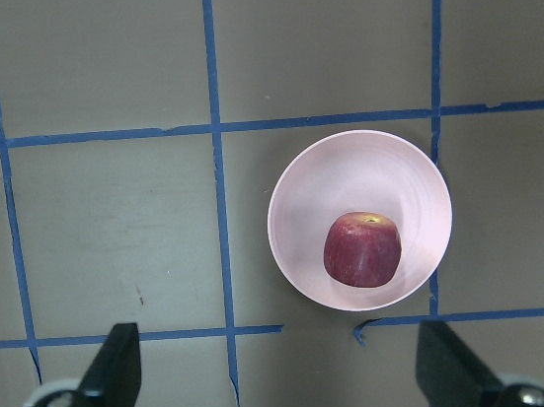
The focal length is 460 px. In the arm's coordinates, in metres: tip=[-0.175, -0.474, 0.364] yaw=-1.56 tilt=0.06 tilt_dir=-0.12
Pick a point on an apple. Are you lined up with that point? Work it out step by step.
Apple: pixel (361, 247)
Spot straight below the gripper: (259, 209)
Error right in the picture ≈ 0.098 m
Error up in the picture ≈ -0.030 m
Picture right, in the arm's axes = (cos(yaw), sin(yaw)) = (cos(-1.56), sin(-1.56)) = (0.011, -1.000)
Picture up, in the arm's axes = (-sin(yaw), cos(yaw)) = (1.000, 0.011)
Move = error right × picture right + error up × picture up = 0.098 × (0.011, -1.000) + (-0.030) × (1.000, 0.011) = (-0.029, -0.098) m
Target = tip + move = (-0.175, -0.474) + (-0.029, -0.098) = (-0.204, -0.572) m
Distance to move = √((-0.029)² + (-0.098)²) = 0.102 m
Lined up (within 0.02 m)? 0.102 ≥ 0.02, so no
